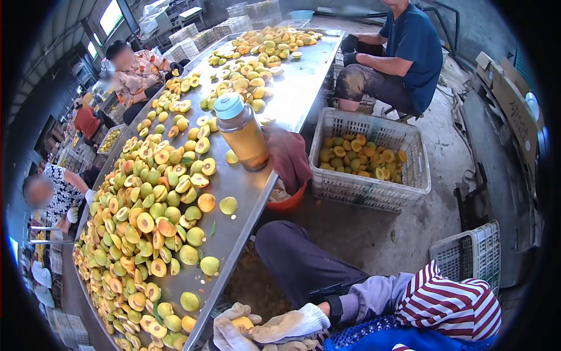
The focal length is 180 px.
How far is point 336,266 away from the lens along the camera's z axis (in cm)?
34.8

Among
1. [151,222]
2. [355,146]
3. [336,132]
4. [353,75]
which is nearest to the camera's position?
[151,222]

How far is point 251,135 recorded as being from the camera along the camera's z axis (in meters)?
0.43

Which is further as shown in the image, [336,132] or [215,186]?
[336,132]

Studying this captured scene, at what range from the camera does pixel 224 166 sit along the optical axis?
1.910ft

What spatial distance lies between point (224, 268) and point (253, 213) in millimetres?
158

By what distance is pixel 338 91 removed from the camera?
69.9cm

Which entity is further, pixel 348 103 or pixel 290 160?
pixel 348 103

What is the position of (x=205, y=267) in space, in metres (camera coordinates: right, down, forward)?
(-0.192, 0.255, 0.414)

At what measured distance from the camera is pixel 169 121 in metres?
0.83

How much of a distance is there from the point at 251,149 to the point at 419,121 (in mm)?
1355

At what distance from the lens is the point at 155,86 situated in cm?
100.5

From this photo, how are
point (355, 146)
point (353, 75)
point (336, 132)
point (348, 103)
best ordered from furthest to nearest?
1. point (336, 132)
2. point (355, 146)
3. point (348, 103)
4. point (353, 75)

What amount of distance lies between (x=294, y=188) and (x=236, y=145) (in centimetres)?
22.2

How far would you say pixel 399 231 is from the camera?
715 millimetres

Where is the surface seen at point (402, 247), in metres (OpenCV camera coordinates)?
(0.636, 0.369, 0.683)

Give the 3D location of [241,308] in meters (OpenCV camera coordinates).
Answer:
(-0.057, 0.223, 0.232)

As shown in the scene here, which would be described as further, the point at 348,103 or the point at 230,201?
the point at 348,103

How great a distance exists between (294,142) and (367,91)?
48.0 centimetres

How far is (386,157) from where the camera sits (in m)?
0.78

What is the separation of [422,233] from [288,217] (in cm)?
74.2

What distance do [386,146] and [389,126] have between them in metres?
0.15

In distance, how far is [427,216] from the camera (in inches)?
27.55
